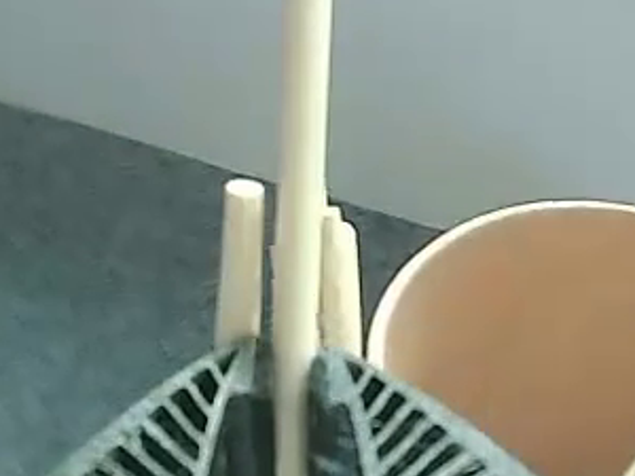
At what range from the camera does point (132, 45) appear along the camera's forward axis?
523 millimetres

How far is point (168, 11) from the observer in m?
0.495

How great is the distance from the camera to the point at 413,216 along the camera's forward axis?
48.4cm

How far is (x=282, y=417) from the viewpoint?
0.418ft

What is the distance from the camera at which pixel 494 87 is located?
413mm

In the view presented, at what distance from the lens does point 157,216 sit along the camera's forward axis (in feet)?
1.693

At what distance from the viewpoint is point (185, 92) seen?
1.716ft

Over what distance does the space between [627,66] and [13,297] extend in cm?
30.5

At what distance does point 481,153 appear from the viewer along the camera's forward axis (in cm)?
43.8

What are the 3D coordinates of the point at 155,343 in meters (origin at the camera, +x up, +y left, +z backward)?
(-0.047, 0.073, -0.441)

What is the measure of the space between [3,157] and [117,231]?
0.372 feet

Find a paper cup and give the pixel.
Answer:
[583,328]

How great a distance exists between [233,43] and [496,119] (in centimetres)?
14.5

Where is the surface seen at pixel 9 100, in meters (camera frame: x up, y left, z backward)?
(0.086, 0.192, -0.606)
